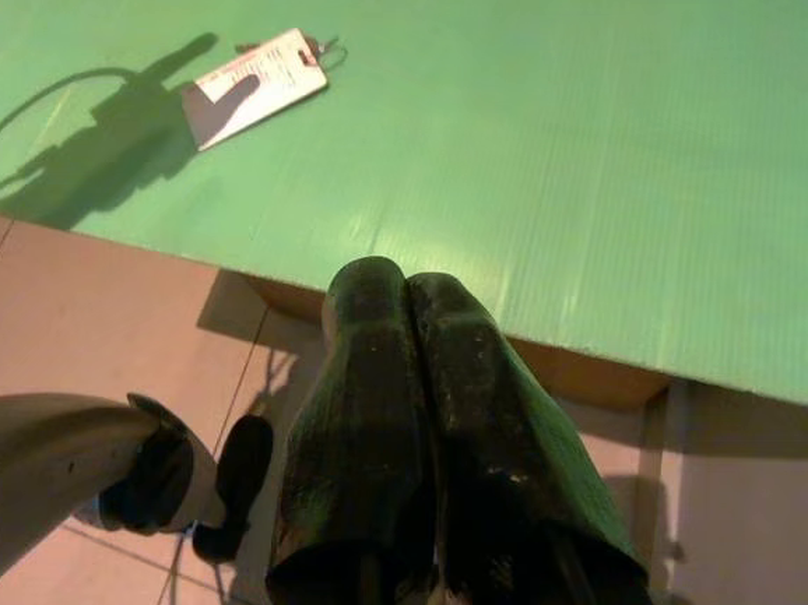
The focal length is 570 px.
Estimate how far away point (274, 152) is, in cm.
30.0
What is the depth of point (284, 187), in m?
0.289
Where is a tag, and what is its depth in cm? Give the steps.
Pixel: (274, 74)
Edges: (187, 120), (314, 55)
Size in pixels = sqrt((314 - 187)^2 + (120 - 55)^2) = 143 px
Actual size: about 8.0 cm
Distance from the camera = focal length * actual size / size in pixels = 570 * 8.0 / 143 = 31.9 cm
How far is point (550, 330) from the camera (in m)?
0.227
